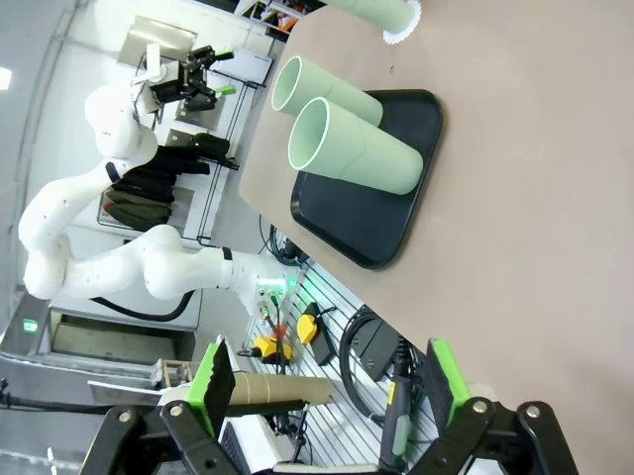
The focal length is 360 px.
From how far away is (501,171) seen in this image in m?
0.340

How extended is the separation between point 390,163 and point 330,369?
45.8cm

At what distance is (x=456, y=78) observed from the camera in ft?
1.331

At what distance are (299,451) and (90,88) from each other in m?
3.199

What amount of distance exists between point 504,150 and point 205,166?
3.010 metres

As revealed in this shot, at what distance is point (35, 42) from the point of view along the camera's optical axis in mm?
1855

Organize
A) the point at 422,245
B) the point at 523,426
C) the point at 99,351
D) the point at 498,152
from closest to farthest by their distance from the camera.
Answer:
the point at 523,426
the point at 498,152
the point at 422,245
the point at 99,351

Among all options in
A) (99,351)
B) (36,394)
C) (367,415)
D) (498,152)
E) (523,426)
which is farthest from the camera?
(99,351)

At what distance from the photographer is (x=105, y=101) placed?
0.540 metres

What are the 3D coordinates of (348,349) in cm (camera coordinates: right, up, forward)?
(7.5, -18.8, 64.7)

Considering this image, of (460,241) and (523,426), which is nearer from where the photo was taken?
(523,426)

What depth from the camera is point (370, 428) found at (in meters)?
0.576

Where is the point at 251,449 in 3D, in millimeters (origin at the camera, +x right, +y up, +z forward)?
(-135, -486, 772)

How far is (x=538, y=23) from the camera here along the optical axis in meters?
0.297

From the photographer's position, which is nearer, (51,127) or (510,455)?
(510,455)

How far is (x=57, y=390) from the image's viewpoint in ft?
8.492

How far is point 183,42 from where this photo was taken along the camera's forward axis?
2.687m

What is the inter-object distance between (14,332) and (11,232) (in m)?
1.068

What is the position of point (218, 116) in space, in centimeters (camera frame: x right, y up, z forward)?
(-81.5, 121.2, 310.3)

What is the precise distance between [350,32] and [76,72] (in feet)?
9.610

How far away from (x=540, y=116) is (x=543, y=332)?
215 millimetres

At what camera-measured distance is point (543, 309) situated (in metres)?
0.283

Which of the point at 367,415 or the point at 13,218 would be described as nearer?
the point at 367,415
